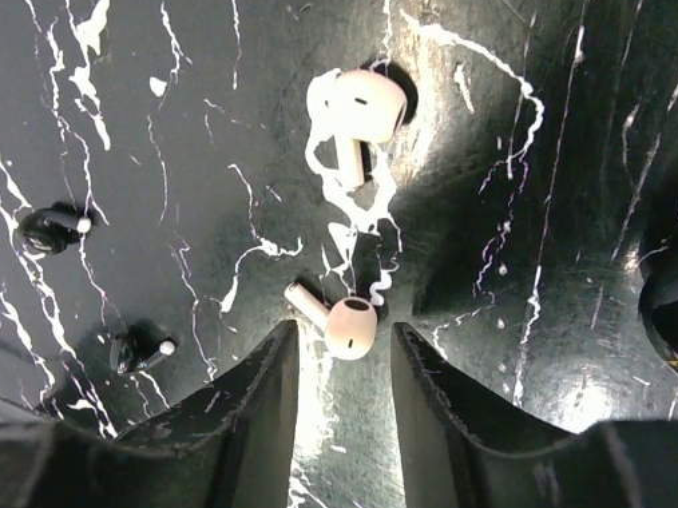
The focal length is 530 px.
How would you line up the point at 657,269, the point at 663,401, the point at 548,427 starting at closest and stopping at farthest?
the point at 548,427, the point at 657,269, the point at 663,401

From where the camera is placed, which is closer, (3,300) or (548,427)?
(548,427)

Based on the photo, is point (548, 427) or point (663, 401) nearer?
point (548, 427)

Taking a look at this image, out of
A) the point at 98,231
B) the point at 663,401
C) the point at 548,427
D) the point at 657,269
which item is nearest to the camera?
the point at 548,427

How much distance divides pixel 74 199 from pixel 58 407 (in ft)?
0.513

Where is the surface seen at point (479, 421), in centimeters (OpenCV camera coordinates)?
(2.1, 2.5, 7.8)

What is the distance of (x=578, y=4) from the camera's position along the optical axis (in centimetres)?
10.1

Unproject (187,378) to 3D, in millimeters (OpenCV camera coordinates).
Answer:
(-64, 53, 223)

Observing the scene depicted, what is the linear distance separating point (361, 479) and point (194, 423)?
0.141 meters

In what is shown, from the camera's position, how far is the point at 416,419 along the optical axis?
0.308 ft

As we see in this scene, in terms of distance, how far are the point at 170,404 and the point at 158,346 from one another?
36mm

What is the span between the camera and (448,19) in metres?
0.113

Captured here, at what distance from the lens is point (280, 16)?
5.08 inches

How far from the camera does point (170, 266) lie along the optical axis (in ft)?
0.632

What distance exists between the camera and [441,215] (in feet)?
0.441

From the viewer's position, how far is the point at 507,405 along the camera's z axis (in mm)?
86

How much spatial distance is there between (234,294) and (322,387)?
4.5 centimetres

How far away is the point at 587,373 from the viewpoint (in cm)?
13.7

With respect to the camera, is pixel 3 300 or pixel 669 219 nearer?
pixel 669 219

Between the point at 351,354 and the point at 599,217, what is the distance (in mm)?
79

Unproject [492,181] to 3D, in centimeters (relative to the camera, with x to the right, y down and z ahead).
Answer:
(3.7, -1.7, 12.5)

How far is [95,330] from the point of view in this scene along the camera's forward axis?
0.780 ft

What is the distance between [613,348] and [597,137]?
0.180 ft
